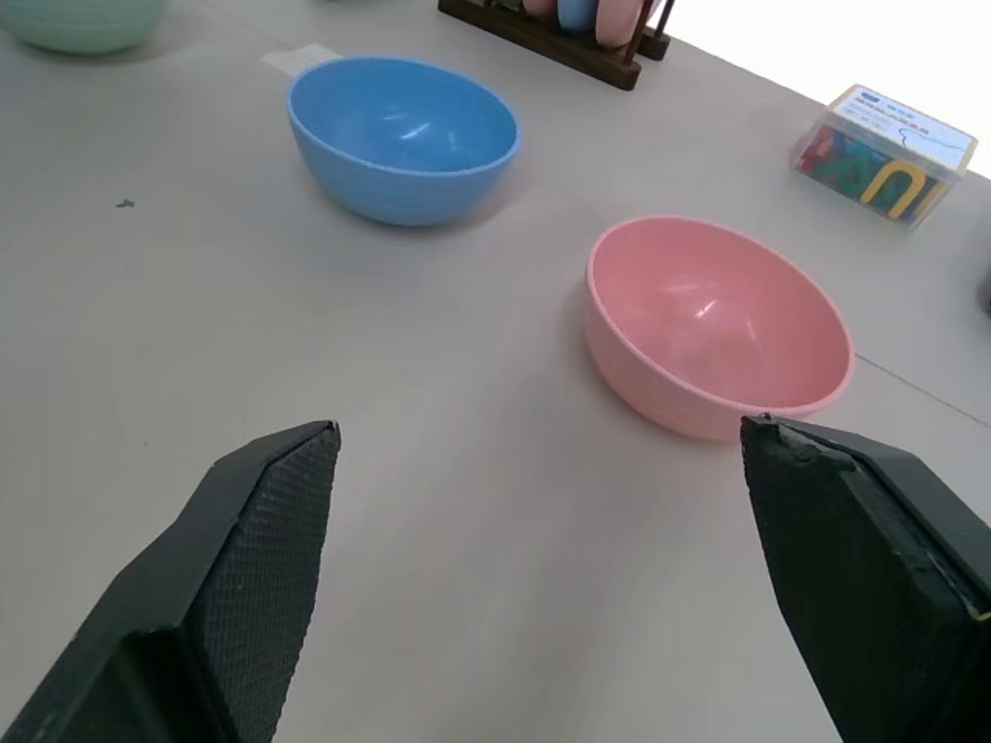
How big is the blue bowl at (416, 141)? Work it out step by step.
Physical size ≈ 11.9 cm
Edges: (298, 141), (519, 141)
Apparent size = 519 − 298 = 221 px
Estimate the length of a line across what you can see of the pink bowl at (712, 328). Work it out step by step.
Physical size ≈ 12.5 cm
Edges: (587, 328), (844, 328)
Apparent size = 844 − 587 = 257 px
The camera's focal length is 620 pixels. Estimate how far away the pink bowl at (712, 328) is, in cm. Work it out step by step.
Depth = focal length × physical size / apparent size = 620 × 12.5 / 257 = 30.2 cm
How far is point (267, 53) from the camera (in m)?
0.461
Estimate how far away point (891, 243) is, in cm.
47.6
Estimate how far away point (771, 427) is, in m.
0.091
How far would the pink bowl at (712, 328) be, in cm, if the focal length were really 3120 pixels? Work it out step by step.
Depth = focal length × physical size / apparent size = 3120 × 12.5 / 257 = 151.8 cm
